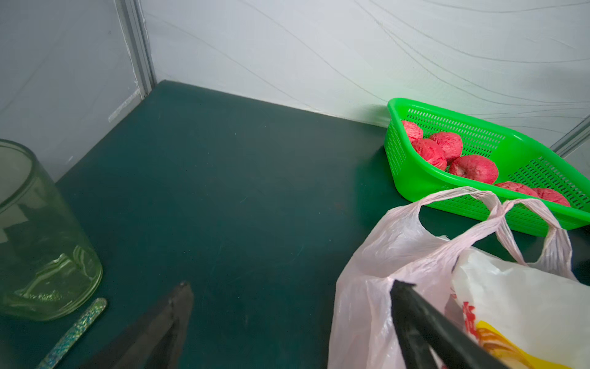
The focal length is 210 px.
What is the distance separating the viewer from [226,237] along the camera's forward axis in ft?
0.885

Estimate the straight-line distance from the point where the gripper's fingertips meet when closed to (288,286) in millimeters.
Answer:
165

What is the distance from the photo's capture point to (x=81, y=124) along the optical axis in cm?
33.0

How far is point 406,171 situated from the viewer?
36.3 cm

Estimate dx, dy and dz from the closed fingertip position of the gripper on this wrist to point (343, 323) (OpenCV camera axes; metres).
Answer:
(0.050, 0.083, 0.108)

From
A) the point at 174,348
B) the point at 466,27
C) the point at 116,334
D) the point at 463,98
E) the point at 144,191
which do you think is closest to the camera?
the point at 174,348

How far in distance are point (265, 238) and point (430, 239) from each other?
20.7cm

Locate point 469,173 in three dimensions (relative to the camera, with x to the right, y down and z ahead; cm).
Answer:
(35.0, -1.1, 40.7)

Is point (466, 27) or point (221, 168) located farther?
point (466, 27)

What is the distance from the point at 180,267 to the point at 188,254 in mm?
15

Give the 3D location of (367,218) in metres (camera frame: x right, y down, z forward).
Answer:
(0.125, 0.060, 0.341)

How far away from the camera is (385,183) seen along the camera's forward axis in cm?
41.1

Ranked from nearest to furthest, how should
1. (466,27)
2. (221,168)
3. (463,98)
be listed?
(221,168)
(466,27)
(463,98)

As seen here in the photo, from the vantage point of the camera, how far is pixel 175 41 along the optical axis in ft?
1.415

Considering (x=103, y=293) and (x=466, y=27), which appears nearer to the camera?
(x=103, y=293)

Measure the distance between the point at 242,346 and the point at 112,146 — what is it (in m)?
0.341

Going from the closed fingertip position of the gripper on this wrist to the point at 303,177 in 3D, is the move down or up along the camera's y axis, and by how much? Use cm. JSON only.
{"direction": "up", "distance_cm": 5.4}

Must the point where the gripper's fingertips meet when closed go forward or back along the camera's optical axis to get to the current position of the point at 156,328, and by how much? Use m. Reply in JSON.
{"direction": "back", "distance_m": 0.023}

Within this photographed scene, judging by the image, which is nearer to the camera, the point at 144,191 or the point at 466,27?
the point at 144,191

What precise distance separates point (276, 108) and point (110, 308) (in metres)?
0.451

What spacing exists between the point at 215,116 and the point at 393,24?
410 millimetres

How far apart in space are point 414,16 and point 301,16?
0.226 m

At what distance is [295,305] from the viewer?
23.3 centimetres

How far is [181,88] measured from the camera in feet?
1.622

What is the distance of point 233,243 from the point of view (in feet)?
0.875

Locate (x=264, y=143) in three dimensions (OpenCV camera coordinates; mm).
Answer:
(-57, -68, 418)

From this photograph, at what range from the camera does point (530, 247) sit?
14.61 inches
